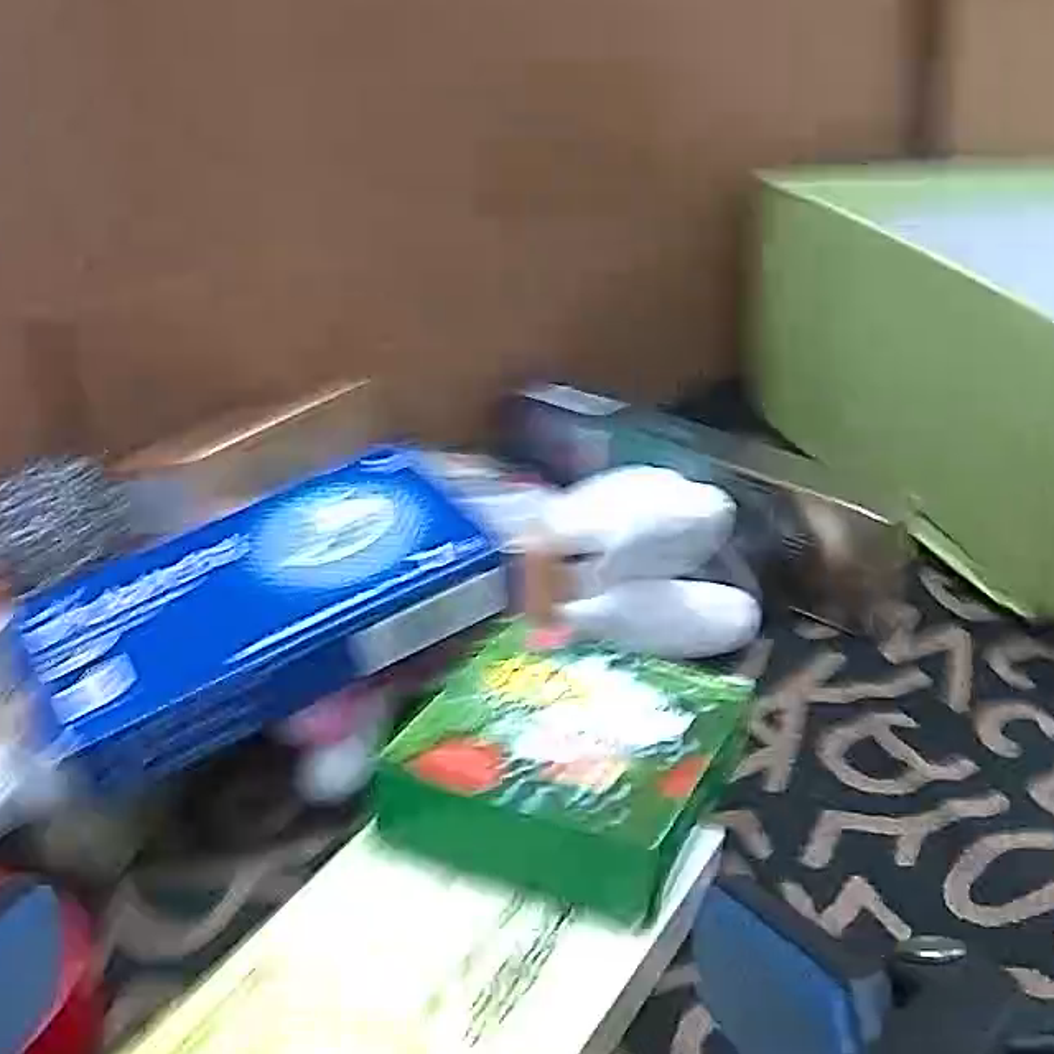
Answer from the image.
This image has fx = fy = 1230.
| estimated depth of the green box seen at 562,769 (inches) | 9.1 |
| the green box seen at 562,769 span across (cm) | 6.1 |
